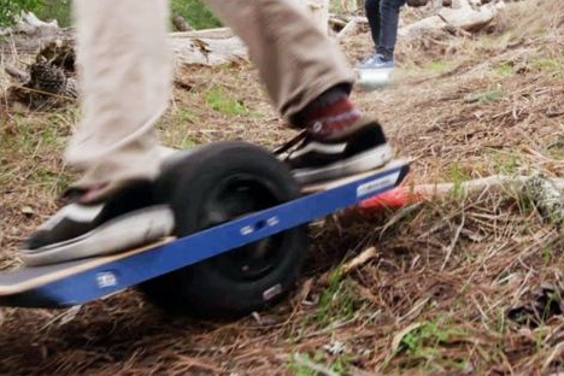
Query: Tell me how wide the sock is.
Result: About 0.10 m.
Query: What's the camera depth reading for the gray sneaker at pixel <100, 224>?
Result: About 1.43 m.
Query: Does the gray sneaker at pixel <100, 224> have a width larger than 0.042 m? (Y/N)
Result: Y.
